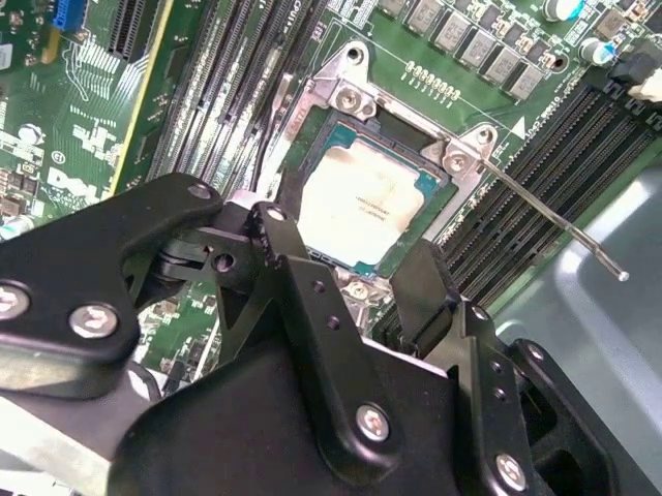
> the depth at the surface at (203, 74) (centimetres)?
14.2 centimetres
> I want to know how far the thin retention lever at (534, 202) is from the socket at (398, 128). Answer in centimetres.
5.5 centimetres
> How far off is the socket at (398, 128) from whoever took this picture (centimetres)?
15.1 centimetres
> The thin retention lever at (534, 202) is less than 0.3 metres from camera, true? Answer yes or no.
Yes
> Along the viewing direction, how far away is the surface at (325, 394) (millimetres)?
64 millimetres
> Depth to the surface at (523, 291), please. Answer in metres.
0.190 metres
